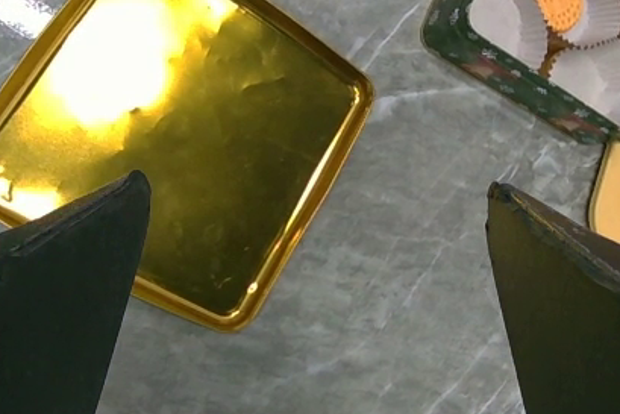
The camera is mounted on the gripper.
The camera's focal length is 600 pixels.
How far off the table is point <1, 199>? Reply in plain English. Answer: Its height is 0.0cm.
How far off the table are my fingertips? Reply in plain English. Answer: The drop is 20.9cm.
